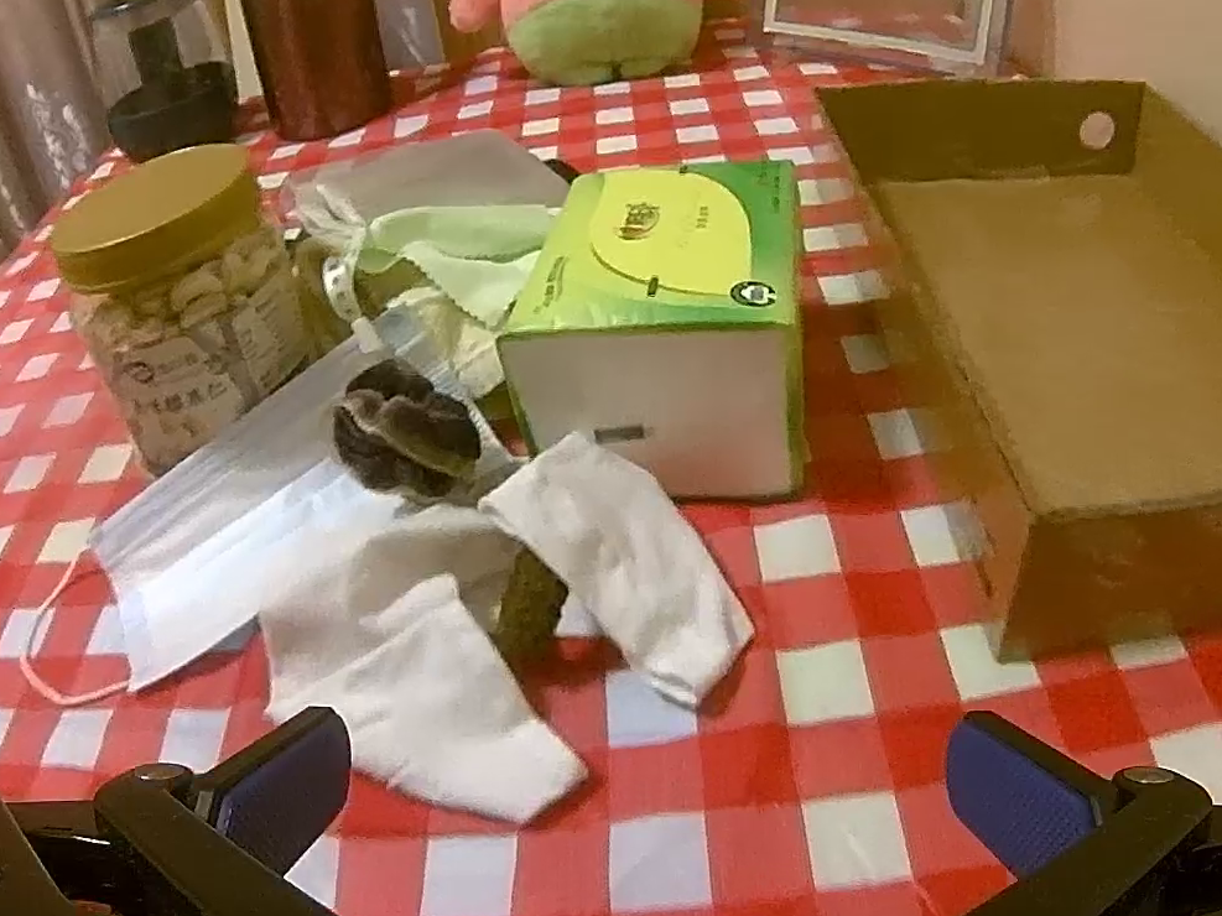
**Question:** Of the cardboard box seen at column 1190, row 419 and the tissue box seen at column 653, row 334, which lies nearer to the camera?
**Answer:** The tissue box sits closer.

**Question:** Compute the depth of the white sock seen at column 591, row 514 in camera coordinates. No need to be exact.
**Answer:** Maybe 12 in.

